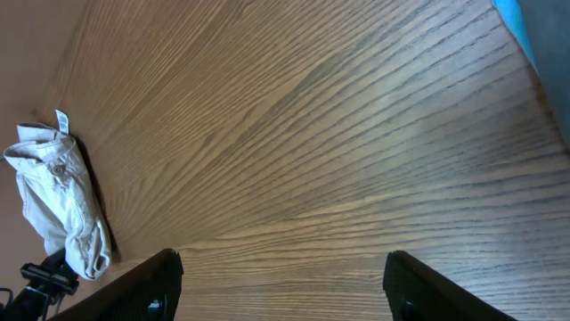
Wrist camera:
Input: In the tool frame, what's the up-or-down component of the offset to the grey garment @ (555,77) from the tool axis? (in cm) No need to be exact. Leave out the unit. Positive means down.
Output: -5
Input: How far forward, along the gripper's axis, is the grey garment @ (555,77) from the tips of the jaws? (in cm) No need to be exact. Leave out the unit.
Output: 7
Input: Horizontal alignment with the grey garment @ (555,77) requires moving which way, left or right?
Output: right
